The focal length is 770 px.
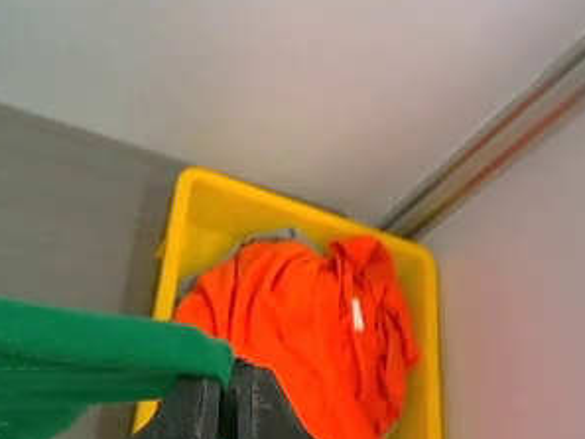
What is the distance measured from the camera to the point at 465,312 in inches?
25.66

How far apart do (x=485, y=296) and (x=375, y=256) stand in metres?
0.10

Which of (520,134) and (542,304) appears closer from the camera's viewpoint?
(542,304)

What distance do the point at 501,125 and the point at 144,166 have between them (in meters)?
0.31

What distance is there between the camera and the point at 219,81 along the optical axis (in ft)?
2.06

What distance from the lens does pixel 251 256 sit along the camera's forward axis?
2.037 feet

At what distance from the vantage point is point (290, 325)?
582 mm

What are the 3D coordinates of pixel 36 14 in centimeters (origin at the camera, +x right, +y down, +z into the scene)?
(-19.0, -15.1, 57.4)

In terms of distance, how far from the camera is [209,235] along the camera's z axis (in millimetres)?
667

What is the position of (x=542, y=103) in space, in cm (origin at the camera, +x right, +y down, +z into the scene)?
(19.1, -8.8, 61.2)

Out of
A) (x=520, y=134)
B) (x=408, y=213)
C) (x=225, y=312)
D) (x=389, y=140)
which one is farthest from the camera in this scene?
(x=408, y=213)

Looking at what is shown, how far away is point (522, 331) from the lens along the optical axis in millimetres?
583

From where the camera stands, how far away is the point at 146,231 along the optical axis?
656 mm

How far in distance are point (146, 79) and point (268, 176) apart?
15.6 cm

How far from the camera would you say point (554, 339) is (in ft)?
1.81

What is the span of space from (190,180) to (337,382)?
20.1 centimetres

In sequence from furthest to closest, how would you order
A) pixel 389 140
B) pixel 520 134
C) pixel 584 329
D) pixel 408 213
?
pixel 408 213
pixel 389 140
pixel 520 134
pixel 584 329

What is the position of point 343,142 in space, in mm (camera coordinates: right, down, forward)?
(44, -66, 687)

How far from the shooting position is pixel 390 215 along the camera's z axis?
76.4 centimetres

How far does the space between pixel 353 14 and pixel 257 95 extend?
0.11 meters

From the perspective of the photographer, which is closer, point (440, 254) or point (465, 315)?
point (465, 315)

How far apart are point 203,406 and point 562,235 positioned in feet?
1.67

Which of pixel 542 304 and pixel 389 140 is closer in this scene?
pixel 542 304
